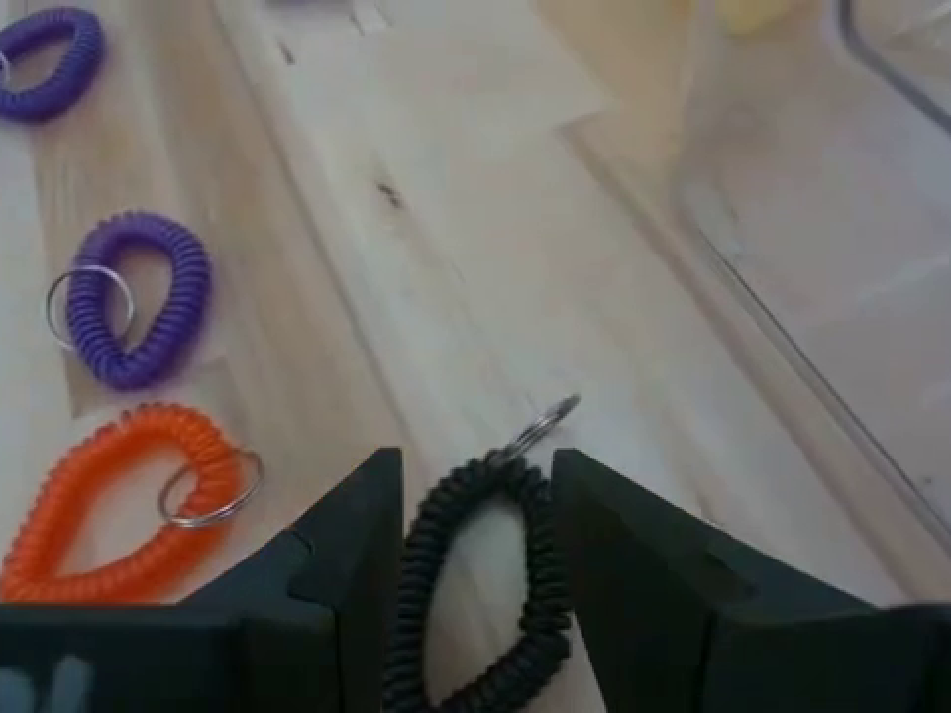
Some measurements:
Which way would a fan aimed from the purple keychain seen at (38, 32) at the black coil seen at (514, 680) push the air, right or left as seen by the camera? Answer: right
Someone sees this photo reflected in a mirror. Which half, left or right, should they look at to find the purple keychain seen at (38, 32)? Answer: right
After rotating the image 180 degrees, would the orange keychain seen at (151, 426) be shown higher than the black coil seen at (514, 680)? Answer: no
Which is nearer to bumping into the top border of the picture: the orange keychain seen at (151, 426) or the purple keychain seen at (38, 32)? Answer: the purple keychain
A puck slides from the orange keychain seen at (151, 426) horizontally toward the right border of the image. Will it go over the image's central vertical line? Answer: yes
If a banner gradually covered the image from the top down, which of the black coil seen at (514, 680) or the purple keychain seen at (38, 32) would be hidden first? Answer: the purple keychain
